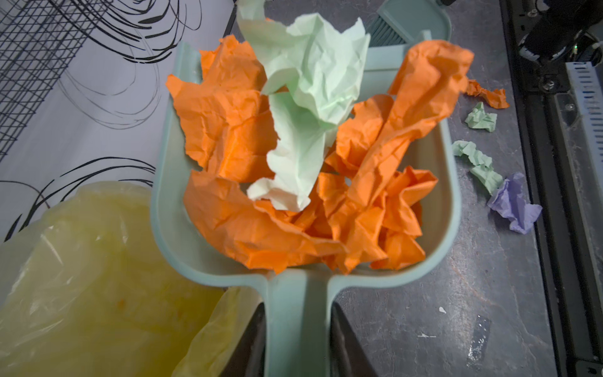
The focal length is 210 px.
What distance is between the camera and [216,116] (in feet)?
0.359

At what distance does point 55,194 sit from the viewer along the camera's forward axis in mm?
345

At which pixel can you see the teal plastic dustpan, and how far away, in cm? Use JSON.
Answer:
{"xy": [159, 209], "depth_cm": 9.7}

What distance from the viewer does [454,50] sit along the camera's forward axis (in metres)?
0.091

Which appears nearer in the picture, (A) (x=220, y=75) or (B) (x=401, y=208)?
(B) (x=401, y=208)

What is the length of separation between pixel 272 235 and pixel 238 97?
0.233ft

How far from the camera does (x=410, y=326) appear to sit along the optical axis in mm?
332

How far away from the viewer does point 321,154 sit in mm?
95

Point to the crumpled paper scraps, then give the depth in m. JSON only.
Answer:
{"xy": [235, 130], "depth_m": 0.108}

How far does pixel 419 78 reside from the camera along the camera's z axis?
93 mm

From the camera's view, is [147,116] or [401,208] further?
[147,116]

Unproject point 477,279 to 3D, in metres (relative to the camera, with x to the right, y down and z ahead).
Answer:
(0.283, 0.130, 0.334)

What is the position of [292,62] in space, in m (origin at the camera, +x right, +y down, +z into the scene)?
(-0.003, -0.057, 0.100)

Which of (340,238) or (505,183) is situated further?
(505,183)

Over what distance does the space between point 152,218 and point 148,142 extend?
1.620 ft

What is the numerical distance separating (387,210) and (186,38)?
0.689 m

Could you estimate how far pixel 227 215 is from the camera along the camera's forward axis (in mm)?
93

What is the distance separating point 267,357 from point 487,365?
39.8 cm

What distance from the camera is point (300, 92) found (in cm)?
9.4
